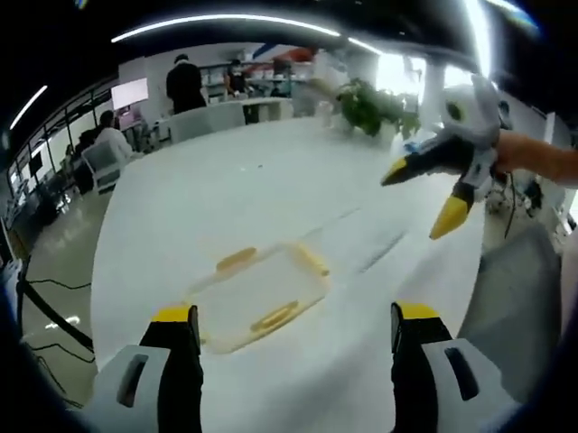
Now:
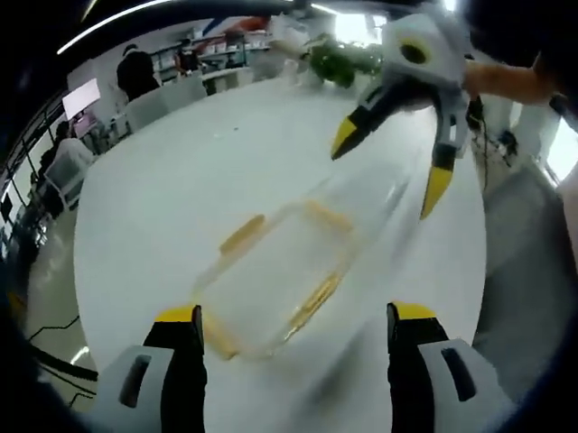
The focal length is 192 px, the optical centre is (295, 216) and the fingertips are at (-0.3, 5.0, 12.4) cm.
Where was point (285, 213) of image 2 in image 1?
[276, 250]
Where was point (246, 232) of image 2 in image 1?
[236, 259]
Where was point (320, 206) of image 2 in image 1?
[307, 250]
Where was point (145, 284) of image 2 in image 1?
[152, 279]
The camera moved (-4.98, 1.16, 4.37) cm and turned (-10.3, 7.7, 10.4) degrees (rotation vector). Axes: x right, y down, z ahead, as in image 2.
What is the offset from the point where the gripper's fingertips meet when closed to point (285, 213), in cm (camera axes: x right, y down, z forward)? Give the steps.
Same point in image 1: (276, 250)
Lens distortion: small
Corrected for the turn = (276, 250) rotated by (10.3, -7.7, -10.4) degrees = (253, 221)
Disparity in x = 253 - 285 = -32 px
Pixels from centre = 253 - 295 = -42 px
Depth = (focal length * move right - pixels from centre * move ahead) / disparity = (192 * (-4.98) - (-42) * 4.37) / (-32) = (-956.16 - (-183.54)) / (-32) = -772.62 / (-32) = 24.1 cm
Right of the camera = (x - centre x) * depth / focal length = (285 - 295) * 24.1 / 192 = -1.3 cm
Down from the camera = (y - centre y) * depth / focal length = (213 - 216) * 24.1 / 192 = -0.4 cm
Offset = (right, down, depth) - fingertips = (-1.3, -0.4, 24.1) - (-0.3, 5.0, 12.4) = (-1.0, -5.4, 11.7) cm
Between the fingers? no
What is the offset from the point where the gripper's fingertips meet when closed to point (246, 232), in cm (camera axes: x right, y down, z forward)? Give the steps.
Same point in image 1: (236, 259)
Lens distortion: small
Corrected for the turn = (236, 259) rotated by (10.3, -7.7, -10.4) degrees = (215, 238)
Disparity in x = 215 - 246 = -31 px
Pixels from centre = 215 - 295 = -80 px
Depth = (focal length * move right - pixels from centre * move ahead) / disparity = (192 * (-4.98) - (-80) * 4.37) / (-31) = (-956.16 - (-349.6)) / (-31) = -606.56 / (-31) = 19.6 cm
Right of the camera = (x - centre x) * depth / focal length = (246 - 295) * 19.6 / 192 = -5.0 cm
Down from the camera = (y - centre y) * depth / focal length = (232 - 216) * 19.6 / 192 = 1.6 cm
Offset = (right, down, depth) - fingertips = (-5.0, 1.6, 19.6) - (-0.3, 5.0, 12.4) = (-4.7, -3.4, 7.2) cm
Between the fingers? no
